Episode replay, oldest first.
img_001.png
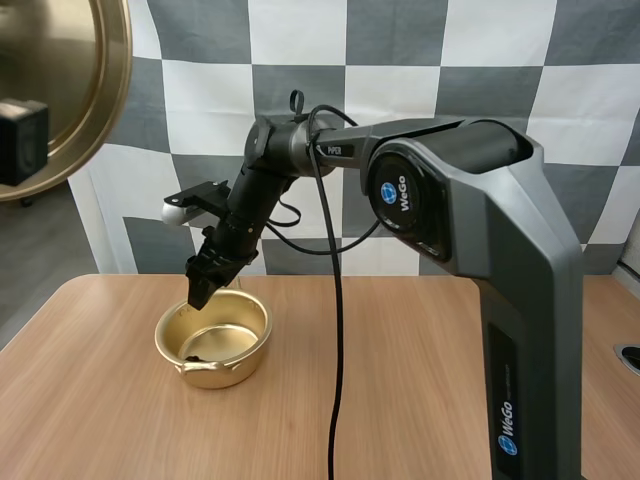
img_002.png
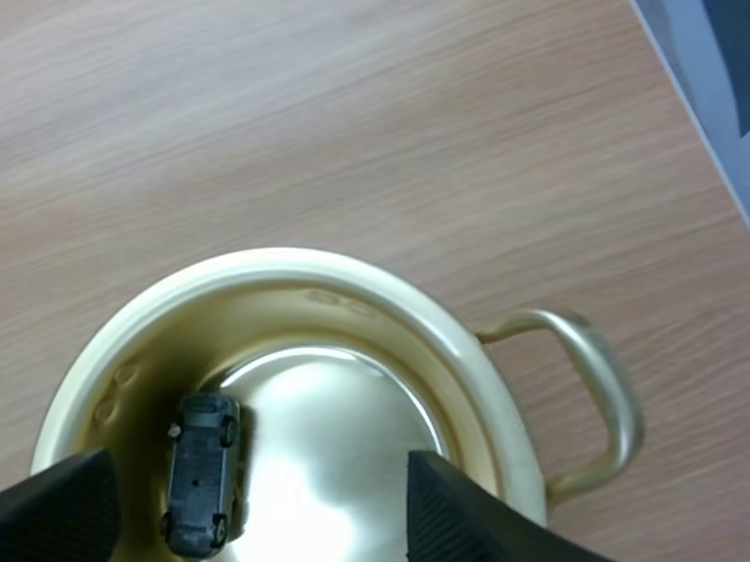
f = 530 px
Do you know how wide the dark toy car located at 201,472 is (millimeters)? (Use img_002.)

28 millimeters.

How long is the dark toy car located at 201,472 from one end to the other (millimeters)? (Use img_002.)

66 millimeters.

